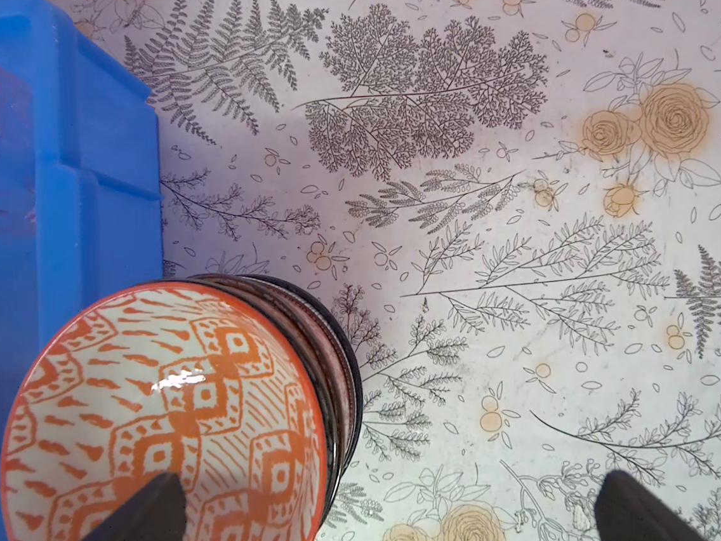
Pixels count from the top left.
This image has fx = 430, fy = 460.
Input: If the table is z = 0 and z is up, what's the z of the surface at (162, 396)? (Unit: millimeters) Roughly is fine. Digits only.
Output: 80
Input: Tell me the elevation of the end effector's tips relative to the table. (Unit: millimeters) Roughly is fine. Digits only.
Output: 172
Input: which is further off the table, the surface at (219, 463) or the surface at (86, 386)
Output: surface at (86, 386)
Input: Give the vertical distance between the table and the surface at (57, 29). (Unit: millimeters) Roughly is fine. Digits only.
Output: 97
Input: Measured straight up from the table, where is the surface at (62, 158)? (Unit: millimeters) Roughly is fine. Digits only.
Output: 96
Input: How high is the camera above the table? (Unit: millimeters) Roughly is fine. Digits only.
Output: 269
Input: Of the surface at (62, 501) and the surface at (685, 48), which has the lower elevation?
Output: surface at (685, 48)
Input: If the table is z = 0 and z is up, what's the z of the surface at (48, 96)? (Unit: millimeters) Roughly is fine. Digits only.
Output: 98
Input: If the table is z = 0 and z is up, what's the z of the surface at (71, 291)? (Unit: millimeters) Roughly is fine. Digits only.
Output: 97
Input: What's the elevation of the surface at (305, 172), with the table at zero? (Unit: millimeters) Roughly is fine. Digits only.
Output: 0
